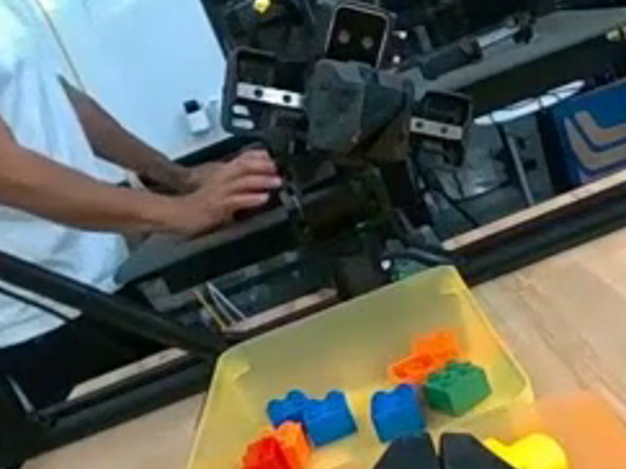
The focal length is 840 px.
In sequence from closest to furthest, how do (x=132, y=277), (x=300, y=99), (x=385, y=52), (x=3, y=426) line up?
(x=300, y=99) < (x=385, y=52) < (x=3, y=426) < (x=132, y=277)

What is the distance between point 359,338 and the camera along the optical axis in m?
0.629

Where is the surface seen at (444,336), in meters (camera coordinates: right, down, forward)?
(0.096, 0.075, 0.602)

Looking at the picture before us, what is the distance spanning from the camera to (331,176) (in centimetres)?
71.4

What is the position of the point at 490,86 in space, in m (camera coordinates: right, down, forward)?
(0.227, -0.185, 1.075)

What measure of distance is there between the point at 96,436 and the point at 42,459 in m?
0.054

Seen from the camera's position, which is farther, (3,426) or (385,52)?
(3,426)

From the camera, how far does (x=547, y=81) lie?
3.534ft

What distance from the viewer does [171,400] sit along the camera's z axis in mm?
784

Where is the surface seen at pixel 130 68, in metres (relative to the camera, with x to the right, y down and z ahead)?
(-0.693, -0.625, 3.345)

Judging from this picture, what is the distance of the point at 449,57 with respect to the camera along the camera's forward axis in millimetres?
1234

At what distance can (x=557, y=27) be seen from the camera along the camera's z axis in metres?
1.229

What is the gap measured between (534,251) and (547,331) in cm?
17.1

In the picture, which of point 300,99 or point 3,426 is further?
point 3,426

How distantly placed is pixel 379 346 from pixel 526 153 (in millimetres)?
2771

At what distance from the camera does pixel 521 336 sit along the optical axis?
0.607 meters

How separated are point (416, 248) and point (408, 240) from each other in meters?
0.011

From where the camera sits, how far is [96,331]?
94.8 centimetres

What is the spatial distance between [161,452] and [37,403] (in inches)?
11.06

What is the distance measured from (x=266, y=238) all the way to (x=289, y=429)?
2.069 feet

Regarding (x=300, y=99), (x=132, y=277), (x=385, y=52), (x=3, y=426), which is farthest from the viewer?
(x=132, y=277)

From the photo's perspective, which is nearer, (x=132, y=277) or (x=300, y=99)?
(x=300, y=99)

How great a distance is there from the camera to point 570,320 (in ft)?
1.979
